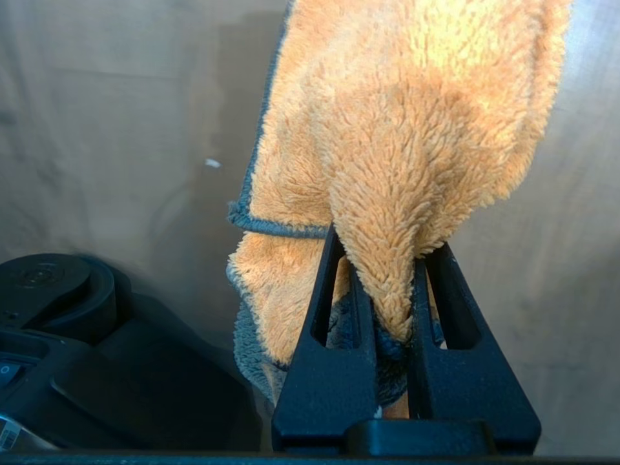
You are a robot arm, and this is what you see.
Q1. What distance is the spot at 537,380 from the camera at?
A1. 49.4 cm, roughly.

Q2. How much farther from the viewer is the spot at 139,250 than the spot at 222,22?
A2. Estimated 12.8 cm.

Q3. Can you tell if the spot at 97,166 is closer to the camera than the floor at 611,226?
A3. no

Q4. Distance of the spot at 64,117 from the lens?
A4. The camera is 46.0 cm from the spot at 64,117.

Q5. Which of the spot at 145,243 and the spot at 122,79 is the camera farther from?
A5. Looks like the spot at 145,243.

